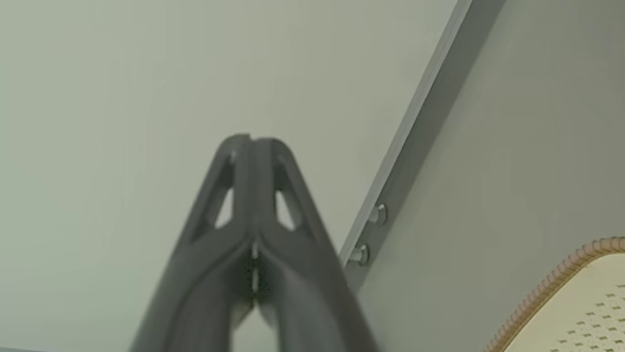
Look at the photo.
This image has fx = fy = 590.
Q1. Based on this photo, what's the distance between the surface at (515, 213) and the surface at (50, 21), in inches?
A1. Around 24.4 in.

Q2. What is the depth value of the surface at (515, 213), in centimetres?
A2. It's roughly 74.9 cm from the lens.

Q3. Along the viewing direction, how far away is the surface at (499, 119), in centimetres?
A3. It's 80.2 cm away.

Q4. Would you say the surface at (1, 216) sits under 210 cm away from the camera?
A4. yes

